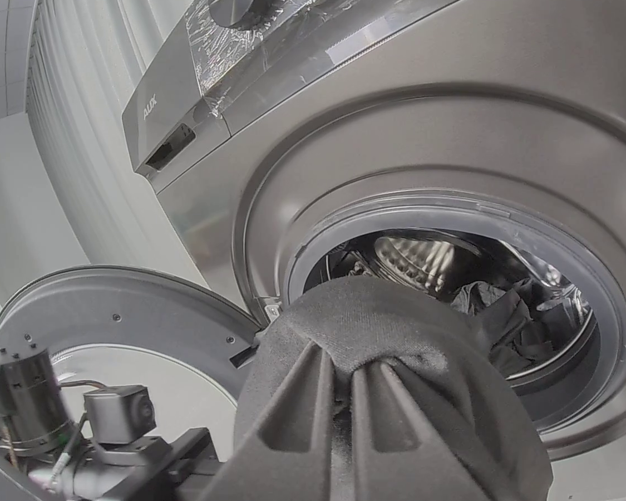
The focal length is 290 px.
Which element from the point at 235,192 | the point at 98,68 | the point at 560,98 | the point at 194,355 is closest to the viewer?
the point at 560,98

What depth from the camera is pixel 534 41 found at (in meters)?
0.09

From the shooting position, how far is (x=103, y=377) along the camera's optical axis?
29.8 centimetres

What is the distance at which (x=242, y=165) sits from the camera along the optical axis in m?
0.24

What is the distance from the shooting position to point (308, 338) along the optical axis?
0.10 m

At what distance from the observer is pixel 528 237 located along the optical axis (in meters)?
0.15

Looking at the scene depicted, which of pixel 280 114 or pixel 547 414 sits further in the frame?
pixel 547 414

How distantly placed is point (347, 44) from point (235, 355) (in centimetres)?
33.4

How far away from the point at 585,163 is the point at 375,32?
0.14 m

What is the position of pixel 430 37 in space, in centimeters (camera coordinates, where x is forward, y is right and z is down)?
(11.1, 5.8, -10.4)

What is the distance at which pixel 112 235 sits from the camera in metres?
2.08

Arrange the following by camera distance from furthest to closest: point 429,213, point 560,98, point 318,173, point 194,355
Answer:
point 194,355 → point 318,173 → point 429,213 → point 560,98

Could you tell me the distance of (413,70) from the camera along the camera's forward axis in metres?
0.13

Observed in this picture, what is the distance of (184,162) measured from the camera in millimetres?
284

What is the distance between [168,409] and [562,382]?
43.8 cm

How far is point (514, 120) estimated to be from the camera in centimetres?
11.7

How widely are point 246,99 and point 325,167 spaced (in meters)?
0.08

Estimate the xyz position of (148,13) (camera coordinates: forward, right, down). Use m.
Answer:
(0.786, -0.668, -0.867)

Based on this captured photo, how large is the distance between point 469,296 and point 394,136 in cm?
31.0

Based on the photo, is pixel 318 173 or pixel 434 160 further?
pixel 318 173

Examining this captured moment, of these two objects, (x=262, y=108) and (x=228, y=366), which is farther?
(x=228, y=366)

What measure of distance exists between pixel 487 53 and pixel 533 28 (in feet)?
0.09

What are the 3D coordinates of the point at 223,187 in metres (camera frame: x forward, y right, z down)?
(0.269, -0.087, -0.059)
